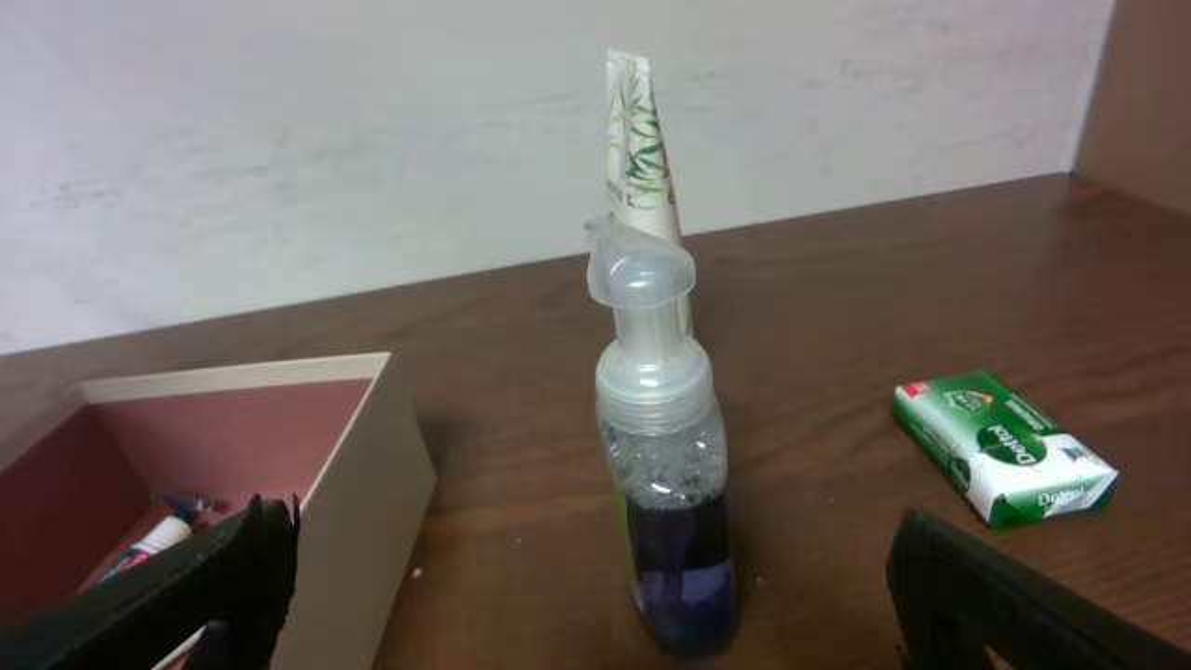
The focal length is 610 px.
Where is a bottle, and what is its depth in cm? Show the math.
Location: (655, 393)
Edge pixels: (605, 445), (722, 424)
Apparent span = √((722 - 605)² + (445 - 424)²) = 119 px
True span ≈ 4.1 cm
Depth = focal length · true span / apparent span = 610 · 4.1 / 119 = 21.0 cm
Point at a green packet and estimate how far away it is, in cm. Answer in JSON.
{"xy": [1028, 475], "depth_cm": 27.2}
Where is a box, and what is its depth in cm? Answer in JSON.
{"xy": [294, 427], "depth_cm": 35.4}
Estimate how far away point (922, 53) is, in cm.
54.3
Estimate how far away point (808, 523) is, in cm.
29.9
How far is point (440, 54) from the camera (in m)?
0.496
